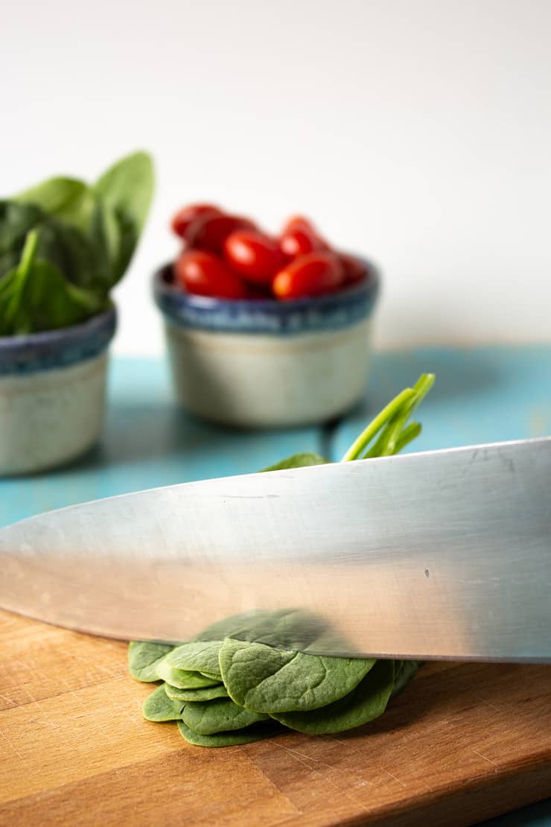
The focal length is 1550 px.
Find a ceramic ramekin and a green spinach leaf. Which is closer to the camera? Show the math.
Ceramic ramekin: pixel (268, 354), depth ≈ 57.9 cm
Green spinach leaf: pixel (286, 677), depth ≈ 40.1 cm
Comparison: 40.1 < 57.9
Closer: green spinach leaf
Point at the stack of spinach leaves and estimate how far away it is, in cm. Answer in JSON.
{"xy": [266, 675], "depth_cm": 40.1}
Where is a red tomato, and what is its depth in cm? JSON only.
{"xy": [309, 276], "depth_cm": 57.3}
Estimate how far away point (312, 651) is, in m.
0.409
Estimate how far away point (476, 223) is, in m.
0.695
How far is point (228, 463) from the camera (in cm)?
56.8
